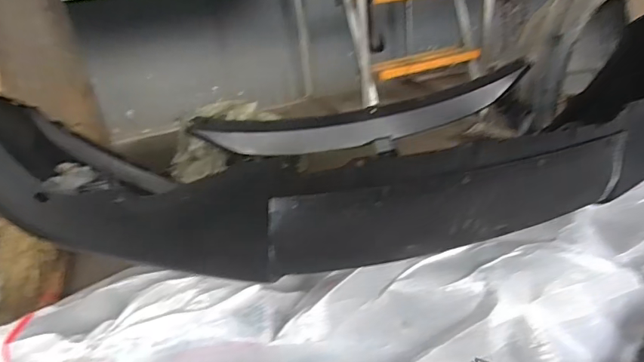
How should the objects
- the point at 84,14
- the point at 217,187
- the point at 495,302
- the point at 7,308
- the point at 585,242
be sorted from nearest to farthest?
the point at 217,187, the point at 495,302, the point at 585,242, the point at 7,308, the point at 84,14

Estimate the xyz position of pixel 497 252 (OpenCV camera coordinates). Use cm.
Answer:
(38.9, 15.9, 101.7)

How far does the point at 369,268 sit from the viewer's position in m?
1.081

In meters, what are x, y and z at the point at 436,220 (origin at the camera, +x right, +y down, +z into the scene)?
(0.245, 0.085, 0.980)

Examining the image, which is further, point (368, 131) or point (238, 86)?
point (238, 86)

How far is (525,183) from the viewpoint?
988mm

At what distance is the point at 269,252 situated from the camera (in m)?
0.908

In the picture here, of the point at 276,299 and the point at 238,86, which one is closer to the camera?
the point at 276,299

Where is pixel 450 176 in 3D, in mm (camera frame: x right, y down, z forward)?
(257, -9, 923)

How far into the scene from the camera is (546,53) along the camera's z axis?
198.6cm

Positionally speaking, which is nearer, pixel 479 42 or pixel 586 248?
pixel 586 248

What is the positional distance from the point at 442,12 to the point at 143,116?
1.708 metres

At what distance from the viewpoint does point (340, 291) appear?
3.561 feet

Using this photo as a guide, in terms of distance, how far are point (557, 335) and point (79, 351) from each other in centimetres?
100.8

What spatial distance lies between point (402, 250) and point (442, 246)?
0.112 m

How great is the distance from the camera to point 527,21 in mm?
2194

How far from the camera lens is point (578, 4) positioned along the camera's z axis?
194.1 cm

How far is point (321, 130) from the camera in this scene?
142.4cm

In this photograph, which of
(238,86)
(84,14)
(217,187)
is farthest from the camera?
(238,86)

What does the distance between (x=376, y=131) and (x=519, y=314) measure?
70.5 cm

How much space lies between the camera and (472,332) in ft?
3.105

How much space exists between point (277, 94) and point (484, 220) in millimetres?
2028

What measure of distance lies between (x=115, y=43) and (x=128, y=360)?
6.035 feet
